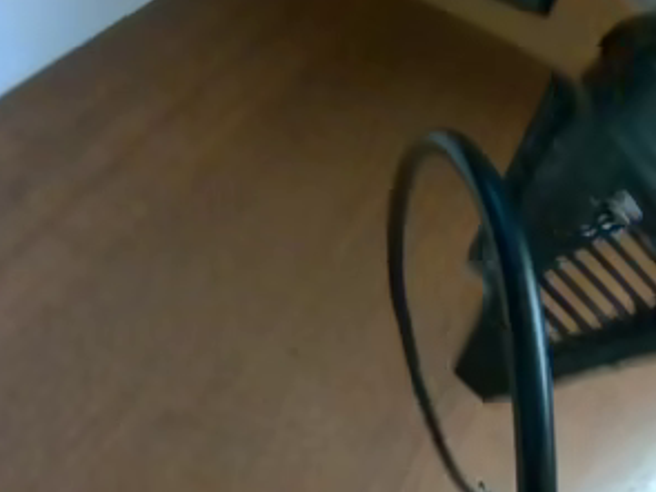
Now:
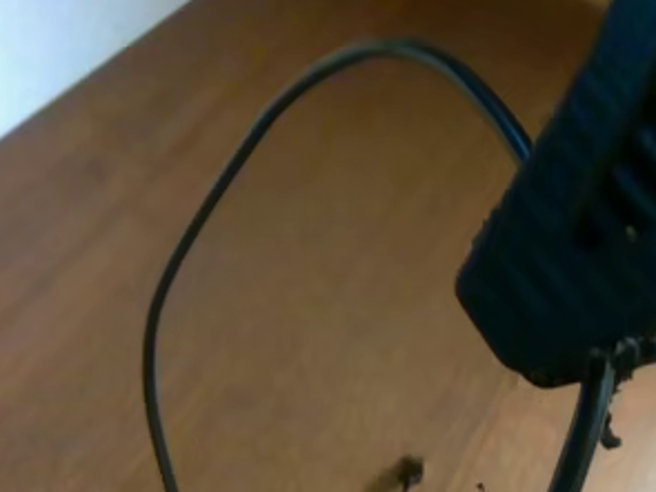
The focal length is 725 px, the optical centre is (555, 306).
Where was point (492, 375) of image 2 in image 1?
[431, 397]
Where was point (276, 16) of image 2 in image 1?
[206, 43]
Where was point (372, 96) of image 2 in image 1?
[306, 126]
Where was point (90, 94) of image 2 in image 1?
[7, 112]
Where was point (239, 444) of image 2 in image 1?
[177, 470]
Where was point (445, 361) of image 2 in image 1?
[387, 385]
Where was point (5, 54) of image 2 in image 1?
out of view
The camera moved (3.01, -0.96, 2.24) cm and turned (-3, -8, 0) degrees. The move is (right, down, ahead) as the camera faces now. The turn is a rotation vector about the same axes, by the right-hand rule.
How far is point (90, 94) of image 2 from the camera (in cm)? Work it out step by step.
Match in image 1: (7, 112)
Lens distortion: too large to triangulate
Estimated depth ≈ 56.7 cm
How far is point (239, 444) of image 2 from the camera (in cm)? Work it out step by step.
Match in image 1: (177, 470)
Lens distortion: small
Without the rotation = (177, 470) rotated by (3, 8, 0) degrees = (301, 422)
Parallax in x = 301 - 239 = 62 px
Pixels from centre = 301 - 555 = -254 px
Depth = (focal length * move right - pixels from centre * move ahead) / parallax = (725 * 3.01 - (-254) * 2.24) / 62 = (2182.25 - (-568.96)) / 62 = 2751.21 / 62 = 44.4 cm
